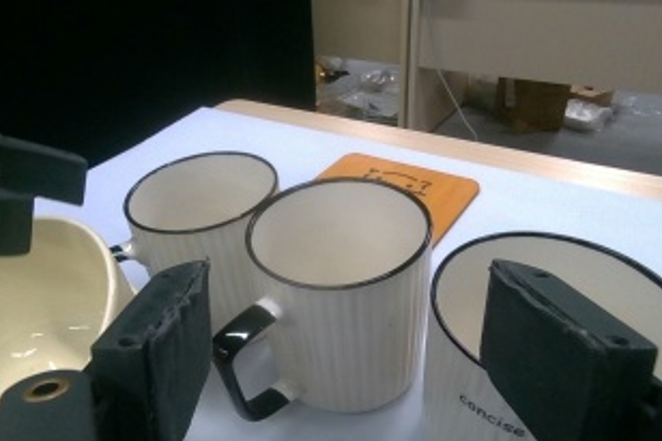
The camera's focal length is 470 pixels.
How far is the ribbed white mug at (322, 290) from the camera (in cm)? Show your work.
Actual span: about 11.8 cm
Edge pixels: (315, 405), (330, 182)
Span in the image = sqrt((330 - 315)^2 + (405 - 182)^2) = 224 px
Distance = focal length * actual span / span in the image = 470 * 11.8 / 224 = 24.8 cm
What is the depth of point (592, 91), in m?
2.041
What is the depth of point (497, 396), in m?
0.154
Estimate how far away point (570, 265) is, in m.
0.200
